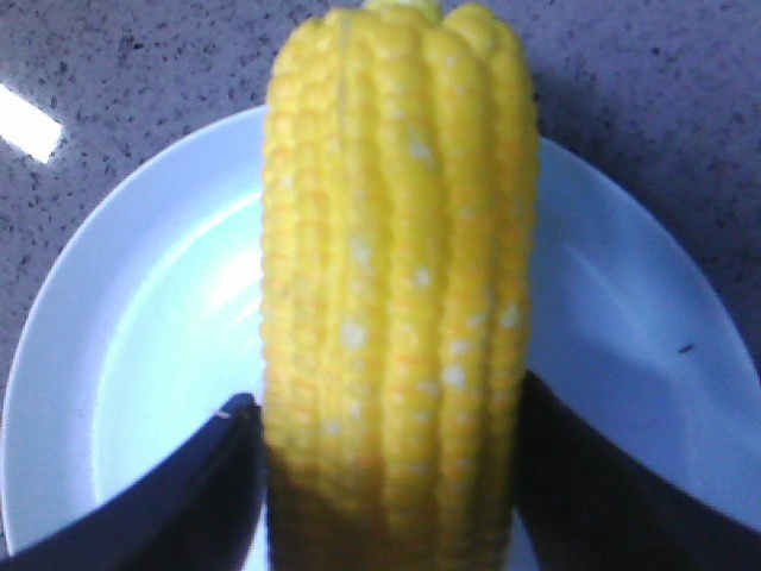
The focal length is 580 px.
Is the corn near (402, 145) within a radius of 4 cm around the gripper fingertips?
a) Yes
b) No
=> b
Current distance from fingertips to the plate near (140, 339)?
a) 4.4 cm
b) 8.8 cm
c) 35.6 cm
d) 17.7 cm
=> b
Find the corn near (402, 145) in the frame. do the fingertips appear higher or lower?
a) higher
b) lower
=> b
